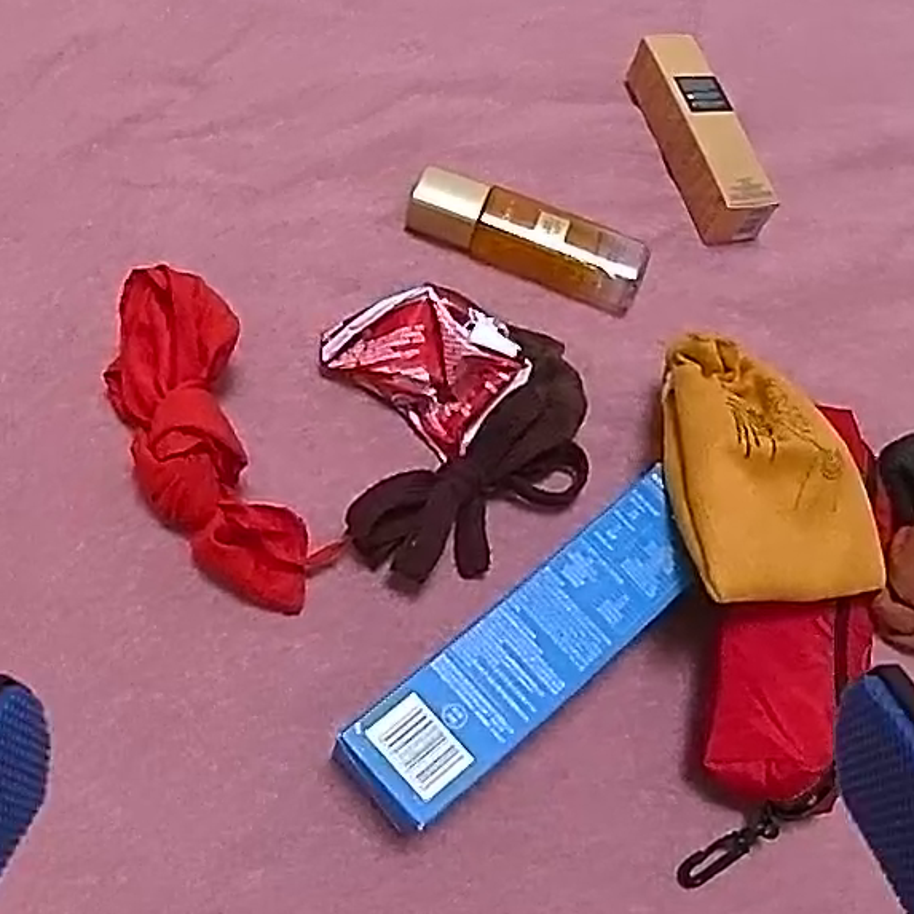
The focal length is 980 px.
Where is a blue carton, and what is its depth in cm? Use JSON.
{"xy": [527, 640], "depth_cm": 34.4}
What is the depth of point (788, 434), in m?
0.375
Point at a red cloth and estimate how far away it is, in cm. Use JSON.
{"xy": [192, 445], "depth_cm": 36.1}
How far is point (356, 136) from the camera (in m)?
0.488
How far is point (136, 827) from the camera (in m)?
0.329
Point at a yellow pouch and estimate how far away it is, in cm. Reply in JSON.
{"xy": [766, 488], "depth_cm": 37.0}
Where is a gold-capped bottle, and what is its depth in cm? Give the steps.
Position in the image: (527, 238)
Edge pixels: (410, 190), (640, 284)
Apparent span = sqrt((640 - 410)^2 + (284 - 190)^2) = 248 px
True span: about 11.7 cm
Depth = focal length * true span / apparent span = 980 * 11.7 / 248 = 46.2 cm
